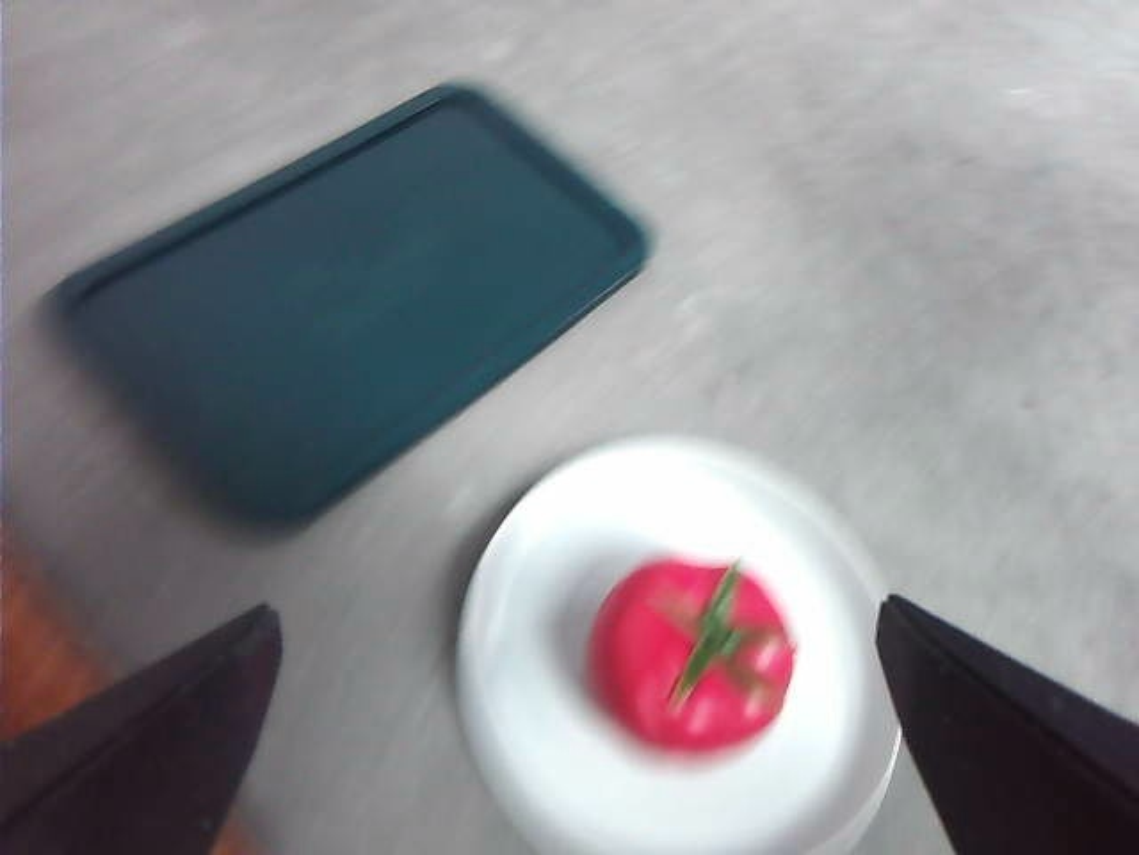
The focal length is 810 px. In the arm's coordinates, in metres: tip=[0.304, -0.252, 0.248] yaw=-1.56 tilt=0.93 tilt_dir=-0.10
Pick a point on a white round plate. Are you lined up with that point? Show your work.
White round plate: at (582, 791)
Going straight down, the gripper lands at: (508, 819)
Gap right in the image ≈ 0.029 m
Gap up in the image ≈ 0.010 m
Image right, in the arm's axes = (cos(yaw), sin(yaw)) = (cos(-1.56), sin(-1.56)) = (0.011, -1.000)
Image up, in the arm's axes = (-sin(yaw), cos(yaw)) = (1.000, 0.011)
Move = gap right * image right + gap up * image up = 0.029 * (0.011, -1.000) + 0.010 * (1.000, 0.011) = (0.010, -0.029) m
Target = tip + move = (0.304, -0.252) + (0.010, -0.029) = (0.314, -0.281) m
Distance to move = sqrt(0.010^2 + (-0.029)^2) = 0.031 m
Lined up (within 0.02 m)? 0.031 >= 0.02, so no
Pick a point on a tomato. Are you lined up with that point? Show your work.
Tomato: at (689, 645)
Going straight down, the gripper lands at: (508, 819)
Gap right in the image ≈ 0.058 m
Gap up in the image ≈ 0.047 m
Image right, in the arm's axes = (cos(yaw), sin(yaw)) = (cos(-1.56), sin(-1.56)) = (0.011, -1.000)
Image up, in the arm's axes = (-sin(yaw), cos(yaw)) = (1.000, 0.011)
Move = gap right * image right + gap up * image up = 0.058 * (0.011, -1.000) + 0.047 * (1.000, 0.011) = (0.048, -0.057) m
Target = tip + move = (0.304, -0.252) + (0.048, -0.057) = (0.352, -0.309) m
Distance to move = sqrt(0.048^2 + (-0.057)^2) = 0.075 m
Lined up (within 0.02 m)? 0.075 >= 0.02, so no
